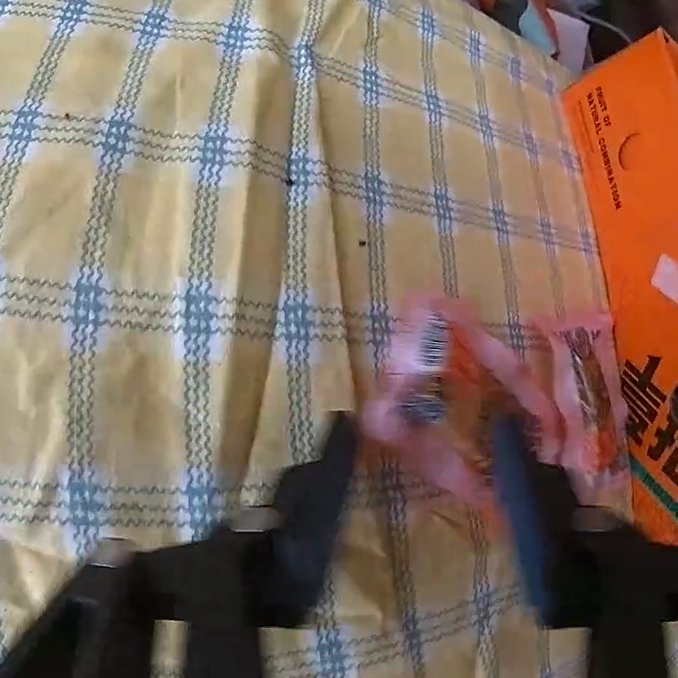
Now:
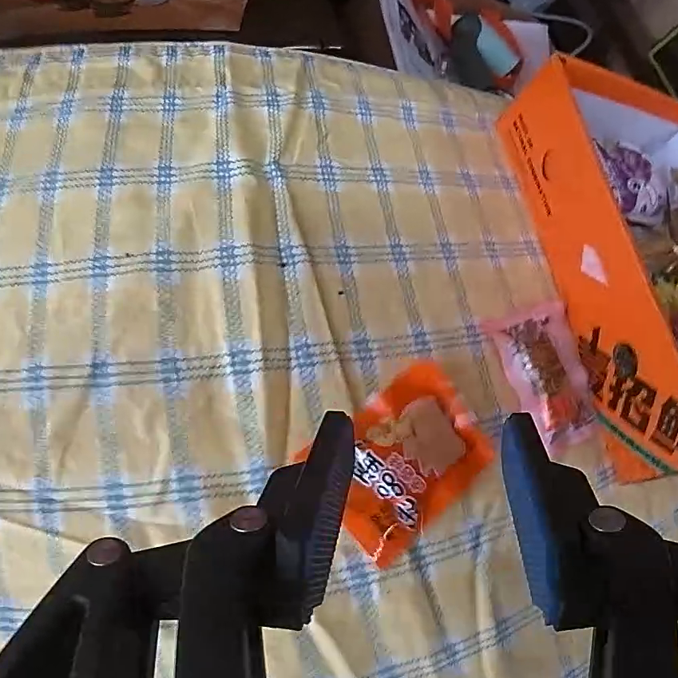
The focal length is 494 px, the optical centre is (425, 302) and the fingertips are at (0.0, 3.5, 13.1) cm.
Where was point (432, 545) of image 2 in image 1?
[432, 617]
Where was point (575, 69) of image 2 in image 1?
[674, 51]
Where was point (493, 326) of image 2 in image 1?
[547, 328]
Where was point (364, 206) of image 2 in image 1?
[409, 136]
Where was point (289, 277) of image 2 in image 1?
[296, 202]
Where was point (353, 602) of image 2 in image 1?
out of view
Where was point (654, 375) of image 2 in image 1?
out of view
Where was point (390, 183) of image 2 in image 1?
[444, 117]
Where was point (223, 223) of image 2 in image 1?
[218, 103]
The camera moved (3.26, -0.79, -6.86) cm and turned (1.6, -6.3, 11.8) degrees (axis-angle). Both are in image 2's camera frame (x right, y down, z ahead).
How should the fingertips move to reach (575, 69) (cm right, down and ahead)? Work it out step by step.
Same point in image 1: (674, 51)
Lens distortion: too large to triangulate
Depth by eye ≈ 27.3 cm
Right of the camera ≈ 9.3 cm
Down from the camera ≈ -14.5 cm
From the fingertips = (right, down, depth) − fingertips = (9.3, -14.5, 27.3) − (0.0, 3.5, 13.1) = (9.3, -18.0, 14.2) cm
Is that point where the fingertips would close? no
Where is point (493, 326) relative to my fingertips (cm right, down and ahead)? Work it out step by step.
Same point in image 1: (547, 328)
Lens distortion: small
With the camera's turn undone = (547, 328) rotated by (-1.6, 6.3, -11.8) degrees = (611, 311)
Parallax in x = 611 − 493 = 118 px
Pixels from centre = 611 − 425 = 186 px
Depth = (focal length × move right − pixels from centre × move ahead) / parallax = (494 × 3.26 − 186 × (-6.86)) / 118 = (1610.44 − (-1275.96)) / 118 = 2886.4 / 118 = 24.5 cm
Right of the camera = (x − centre x) × depth / focal length = (493 − 425) × 24.5 / 494 = 3.4 cm
Down from the camera = (y − centre y) × depth / focal length = (326 − 302) × 24.5 / 494 = 1.2 cm
From the fingertips = (right, down, depth) − fingertips = (3.4, 1.2, 24.5) − (0.0, 3.5, 13.1) = (3.4, -2.3, 11.4) cm
Is that point where the fingertips would close? no
